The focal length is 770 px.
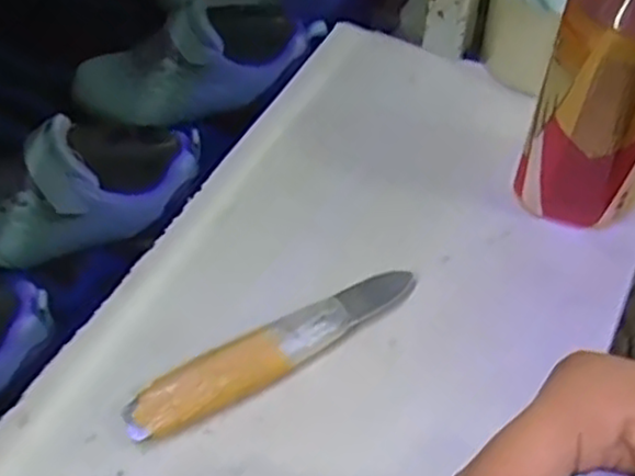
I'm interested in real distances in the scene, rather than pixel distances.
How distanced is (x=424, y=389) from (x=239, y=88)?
0.994 feet

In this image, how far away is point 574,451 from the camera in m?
0.20

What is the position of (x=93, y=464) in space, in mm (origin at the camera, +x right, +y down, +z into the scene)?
(-109, 110, 378)

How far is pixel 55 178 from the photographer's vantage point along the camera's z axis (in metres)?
0.49

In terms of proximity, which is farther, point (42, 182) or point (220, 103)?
point (220, 103)

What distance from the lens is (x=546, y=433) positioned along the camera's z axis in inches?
8.21

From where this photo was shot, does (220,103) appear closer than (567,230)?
No

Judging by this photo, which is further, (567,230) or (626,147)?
(567,230)

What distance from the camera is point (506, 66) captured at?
552 mm

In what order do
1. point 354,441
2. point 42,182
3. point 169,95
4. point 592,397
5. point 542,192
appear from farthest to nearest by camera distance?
1. point 169,95
2. point 42,182
3. point 542,192
4. point 354,441
5. point 592,397

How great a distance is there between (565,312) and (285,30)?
1.049ft

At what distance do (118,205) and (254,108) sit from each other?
149mm

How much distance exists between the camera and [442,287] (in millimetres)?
441

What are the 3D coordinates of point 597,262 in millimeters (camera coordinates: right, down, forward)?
(165, 15, 445)

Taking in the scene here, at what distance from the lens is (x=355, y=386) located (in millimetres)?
401

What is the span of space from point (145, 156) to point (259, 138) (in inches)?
2.99

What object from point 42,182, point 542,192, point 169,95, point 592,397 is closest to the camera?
point 592,397

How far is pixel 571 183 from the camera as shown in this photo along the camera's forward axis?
1.432 ft

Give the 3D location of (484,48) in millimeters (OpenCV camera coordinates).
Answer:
(122, -139, 557)

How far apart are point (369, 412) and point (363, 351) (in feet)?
0.11

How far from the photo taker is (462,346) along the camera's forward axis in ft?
1.38

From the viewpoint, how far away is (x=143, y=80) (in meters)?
0.61

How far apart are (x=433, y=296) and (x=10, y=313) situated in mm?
245
